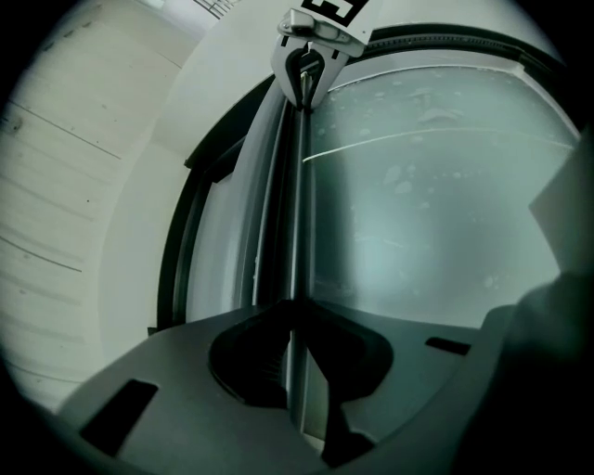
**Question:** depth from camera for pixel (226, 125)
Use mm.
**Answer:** Around 438 mm.

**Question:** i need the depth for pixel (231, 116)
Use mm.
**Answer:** Roughly 402 mm from the viewpoint.

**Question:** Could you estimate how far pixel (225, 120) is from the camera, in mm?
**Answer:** It's 415 mm away.

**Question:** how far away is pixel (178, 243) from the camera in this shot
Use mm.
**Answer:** I'd estimate 556 mm.

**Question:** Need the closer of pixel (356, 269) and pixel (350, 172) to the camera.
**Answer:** Going with pixel (356, 269).

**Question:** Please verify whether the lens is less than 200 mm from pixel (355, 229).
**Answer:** Yes.

